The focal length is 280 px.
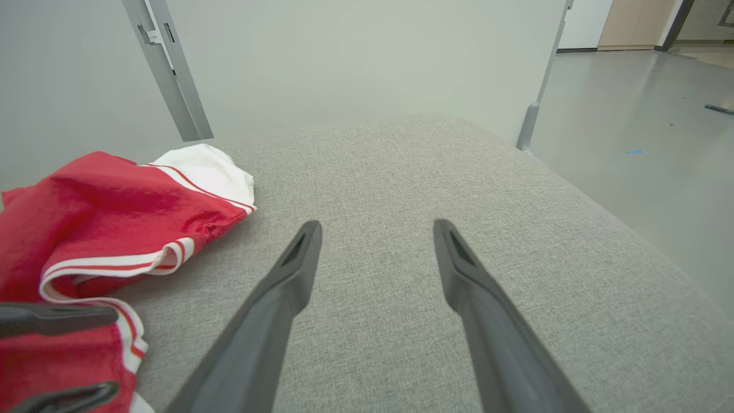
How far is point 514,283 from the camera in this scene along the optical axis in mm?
209

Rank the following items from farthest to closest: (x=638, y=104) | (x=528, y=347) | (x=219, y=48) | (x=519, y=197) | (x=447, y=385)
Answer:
(x=638, y=104), (x=219, y=48), (x=519, y=197), (x=447, y=385), (x=528, y=347)

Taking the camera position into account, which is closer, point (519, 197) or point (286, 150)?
point (519, 197)

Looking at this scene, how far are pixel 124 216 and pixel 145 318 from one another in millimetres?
74

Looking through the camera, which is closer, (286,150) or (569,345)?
(569,345)

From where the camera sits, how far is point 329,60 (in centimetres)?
67.8

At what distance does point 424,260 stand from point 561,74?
264.8 centimetres

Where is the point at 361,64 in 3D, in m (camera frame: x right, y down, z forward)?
(-0.014, -0.354, 0.702)

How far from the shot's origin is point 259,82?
26.24 inches

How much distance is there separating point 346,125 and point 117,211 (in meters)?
0.32

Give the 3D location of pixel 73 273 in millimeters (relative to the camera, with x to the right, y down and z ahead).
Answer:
(-168, 38, 154)

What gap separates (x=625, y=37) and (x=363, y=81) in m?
3.53

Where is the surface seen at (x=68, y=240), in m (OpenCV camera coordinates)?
(-0.194, 0.022, 0.175)

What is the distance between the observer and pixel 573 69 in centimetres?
229.7

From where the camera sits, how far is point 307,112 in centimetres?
73.8

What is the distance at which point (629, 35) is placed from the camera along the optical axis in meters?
2.68

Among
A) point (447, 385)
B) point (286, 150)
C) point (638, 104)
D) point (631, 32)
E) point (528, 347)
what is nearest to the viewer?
point (528, 347)

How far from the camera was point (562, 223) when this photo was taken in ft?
0.85

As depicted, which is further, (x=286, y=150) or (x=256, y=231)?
(x=286, y=150)

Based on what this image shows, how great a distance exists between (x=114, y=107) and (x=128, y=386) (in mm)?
727

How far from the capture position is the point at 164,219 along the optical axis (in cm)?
20.7

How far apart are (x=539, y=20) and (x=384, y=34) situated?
44.1 cm

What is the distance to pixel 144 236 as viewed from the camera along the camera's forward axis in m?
0.20
